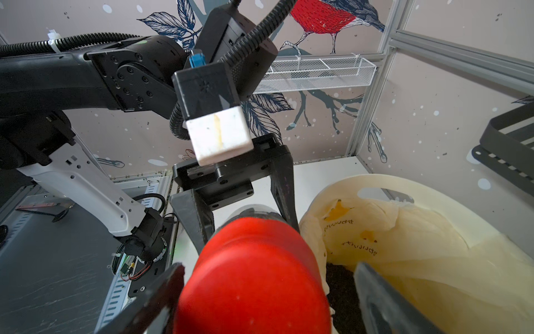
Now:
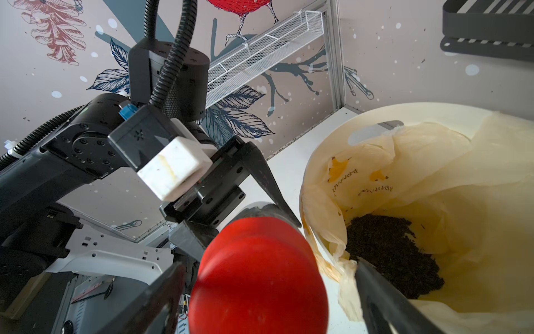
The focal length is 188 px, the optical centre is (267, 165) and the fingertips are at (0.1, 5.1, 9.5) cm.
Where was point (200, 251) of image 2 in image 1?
[195, 228]
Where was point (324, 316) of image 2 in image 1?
out of view
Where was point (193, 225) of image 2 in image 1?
[197, 198]
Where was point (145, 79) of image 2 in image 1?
[215, 41]
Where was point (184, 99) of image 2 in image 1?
[242, 77]
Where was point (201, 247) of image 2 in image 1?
[198, 224]
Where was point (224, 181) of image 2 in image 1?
[245, 171]
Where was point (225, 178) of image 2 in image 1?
[248, 168]
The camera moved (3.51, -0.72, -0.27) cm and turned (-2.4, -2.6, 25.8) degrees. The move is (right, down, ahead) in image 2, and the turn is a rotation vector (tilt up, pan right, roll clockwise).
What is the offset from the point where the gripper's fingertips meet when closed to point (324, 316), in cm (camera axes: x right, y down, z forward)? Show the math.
In image 1: out of view, so can't triangulate
Depth ≈ 8.0 cm
Right of the camera ≈ 2.4 cm
Down from the camera ≈ 6.0 cm
Offset = (right, down, depth) - fingertips = (2.4, 6.0, 8.0) - (0.1, 5.1, 9.5) = (2.3, 0.9, -1.5) cm
Between the fingers? maybe
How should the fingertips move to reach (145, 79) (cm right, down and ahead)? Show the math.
In image 1: (215, 41)
Lens distortion: small, but non-square pixels can throw off triangulation
Depth ≈ 18.0 cm
Right of the camera ≈ -11.8 cm
Down from the camera ≈ -7.7 cm
Offset = (right, down, depth) - fingertips = (-11.8, -7.7, 18.0) - (0.1, 5.1, 9.5) = (-11.9, -12.8, 8.5) cm
Between the fingers? no
